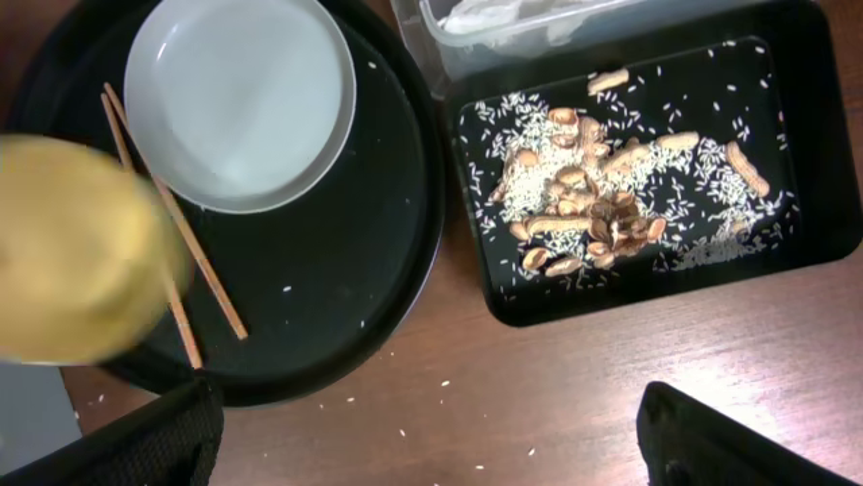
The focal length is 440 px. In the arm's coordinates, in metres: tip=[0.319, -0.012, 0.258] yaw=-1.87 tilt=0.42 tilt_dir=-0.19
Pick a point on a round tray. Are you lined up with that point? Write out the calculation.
Round tray: at (337, 311)
Going straight down, the gripper lands at: (444, 279)
Offset right in the image: about -0.088 m
Offset up in the image: about -0.026 m
Image right, in the arm's axes = (cos(yaw), sin(yaw)) = (cos(-1.87), sin(-1.87)) = (-0.295, -0.956)
Image up, in the arm's axes = (-sin(yaw), cos(yaw)) = (0.956, -0.295)
Move = offset right * image right + offset up * image up = -0.088 * (-0.295, -0.956) + (-0.026) * (0.956, -0.295) = (0.001, 0.092) m
New position = tip + move = (0.319, -0.012) + (0.001, 0.092) = (0.320, 0.080) m
Distance to move = sqrt(0.001^2 + 0.092^2) = 0.092 m
Lined up (within 0.02 m)? 0.092 >= 0.02, so no
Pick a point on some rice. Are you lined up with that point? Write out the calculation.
Rice: at (540, 161)
Going straight down, the gripper lands at: (444, 279)
Offset right in the image: about 0.075 m
Offset up in the image: about 0.096 m
Image right, in the arm's axes = (cos(yaw), sin(yaw)) = (cos(-1.87), sin(-1.87)) = (-0.295, -0.956)
Image up, in the arm's axes = (-sin(yaw), cos(yaw)) = (0.956, -0.295)
Move = offset right * image right + offset up * image up = 0.075 * (-0.295, -0.956) + 0.096 * (0.956, -0.295) = (0.070, -0.100) m
New position = tip + move = (0.319, -0.012) + (0.070, -0.100) = (0.389, -0.112) m
Distance to move = sqrt(0.070^2 + (-0.100)^2) = 0.122 m
Lined up (within 0.02 m)? 0.122 >= 0.02, so no
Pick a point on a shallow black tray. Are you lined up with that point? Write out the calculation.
Shallow black tray: at (811, 161)
Going straight down, the gripper lands at: (444, 279)
Offset right in the image: about 0.277 m
Offset up in the image: about 0.095 m
Image right, in the arm's axes = (cos(yaw), sin(yaw)) = (cos(-1.87), sin(-1.87)) = (-0.295, -0.956)
Image up, in the arm's axes = (-sin(yaw), cos(yaw)) = (0.956, -0.295)
Move = offset right * image right + offset up * image up = 0.277 * (-0.295, -0.956) + 0.095 * (0.956, -0.295) = (0.009, -0.293) m
New position = tip + move = (0.319, -0.012) + (0.009, -0.293) = (0.328, -0.305) m
Distance to move = sqrt(0.009^2 + (-0.293)^2) = 0.293 m
Lined up (within 0.02 m)? 0.293 >= 0.02, so no
